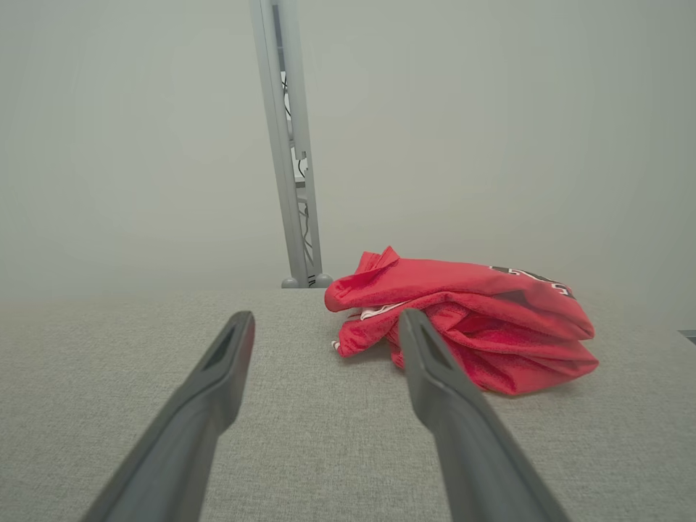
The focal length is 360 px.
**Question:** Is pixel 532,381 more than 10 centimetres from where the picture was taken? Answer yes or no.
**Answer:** yes

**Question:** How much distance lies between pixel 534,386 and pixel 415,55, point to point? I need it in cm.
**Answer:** around 58 centimetres

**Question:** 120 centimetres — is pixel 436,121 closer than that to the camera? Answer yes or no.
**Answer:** yes

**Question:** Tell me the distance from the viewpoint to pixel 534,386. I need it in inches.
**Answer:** around 11 inches

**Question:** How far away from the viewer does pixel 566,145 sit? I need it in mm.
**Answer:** around 672 millimetres

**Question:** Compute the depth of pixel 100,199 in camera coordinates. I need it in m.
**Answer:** around 0.73 metres

